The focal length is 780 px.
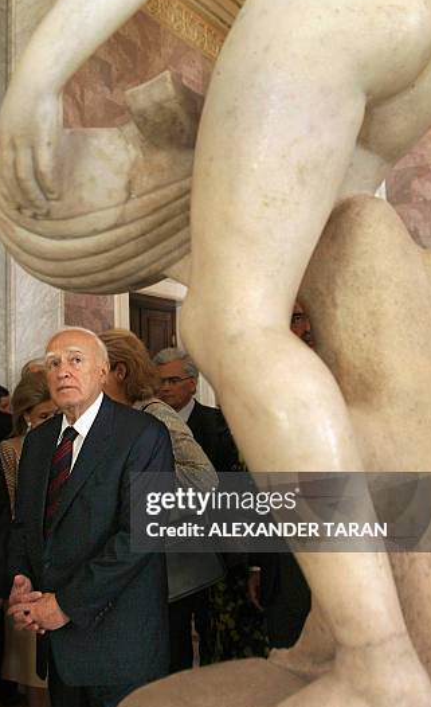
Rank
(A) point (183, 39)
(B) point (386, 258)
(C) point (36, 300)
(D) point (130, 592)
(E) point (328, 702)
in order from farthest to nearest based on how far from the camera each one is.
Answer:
(A) point (183, 39), (C) point (36, 300), (D) point (130, 592), (B) point (386, 258), (E) point (328, 702)

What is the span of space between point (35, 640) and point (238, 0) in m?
7.73

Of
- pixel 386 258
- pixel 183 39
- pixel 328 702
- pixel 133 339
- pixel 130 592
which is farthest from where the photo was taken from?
pixel 183 39

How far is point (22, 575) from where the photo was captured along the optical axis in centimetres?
220

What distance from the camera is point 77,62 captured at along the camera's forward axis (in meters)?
1.26

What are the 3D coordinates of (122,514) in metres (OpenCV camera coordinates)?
(-0.25, 0.44, 2.11)

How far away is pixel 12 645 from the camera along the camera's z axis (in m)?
3.07

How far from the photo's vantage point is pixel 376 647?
3.56ft

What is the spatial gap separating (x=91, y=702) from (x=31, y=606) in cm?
32

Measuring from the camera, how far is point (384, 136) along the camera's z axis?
1.38m

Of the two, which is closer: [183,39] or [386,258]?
[386,258]

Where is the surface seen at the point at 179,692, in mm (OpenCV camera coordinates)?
(-65, 607, 1383)

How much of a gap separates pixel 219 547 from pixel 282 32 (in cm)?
143

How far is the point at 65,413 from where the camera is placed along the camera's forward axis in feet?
7.60

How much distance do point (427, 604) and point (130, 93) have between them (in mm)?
979

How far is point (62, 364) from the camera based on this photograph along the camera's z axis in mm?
2270

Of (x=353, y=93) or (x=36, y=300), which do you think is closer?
(x=353, y=93)

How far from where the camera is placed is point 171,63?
24.9 feet

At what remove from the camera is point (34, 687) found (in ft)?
9.75

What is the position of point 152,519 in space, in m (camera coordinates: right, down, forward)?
(-0.15, 0.40, 1.86)

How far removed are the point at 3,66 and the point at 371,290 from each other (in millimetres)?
4731

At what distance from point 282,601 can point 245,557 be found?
32 centimetres

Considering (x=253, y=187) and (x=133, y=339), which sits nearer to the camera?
(x=253, y=187)
